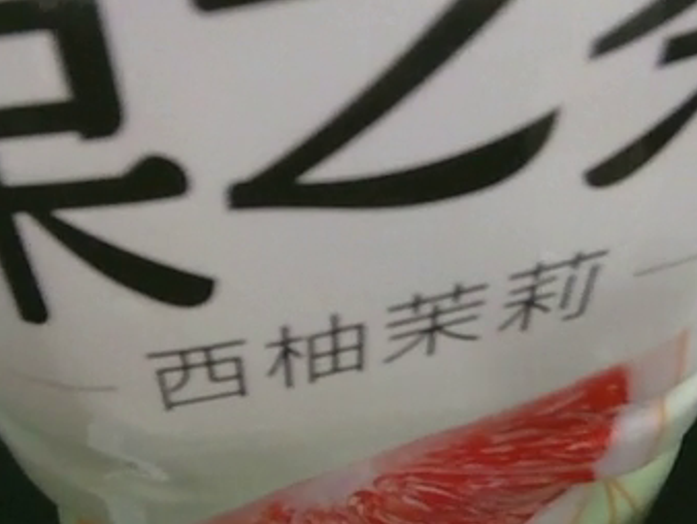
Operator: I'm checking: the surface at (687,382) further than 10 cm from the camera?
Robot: No.
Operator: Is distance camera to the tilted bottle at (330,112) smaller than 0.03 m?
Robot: No.
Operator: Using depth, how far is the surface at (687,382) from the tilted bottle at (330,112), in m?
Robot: My estimate is 0.046 m.
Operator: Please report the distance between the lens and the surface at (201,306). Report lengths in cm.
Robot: Maybe 5.5 cm.
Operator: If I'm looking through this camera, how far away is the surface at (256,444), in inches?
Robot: It's 2.6 in away.
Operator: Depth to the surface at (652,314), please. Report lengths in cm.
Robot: Maybe 6.5 cm.
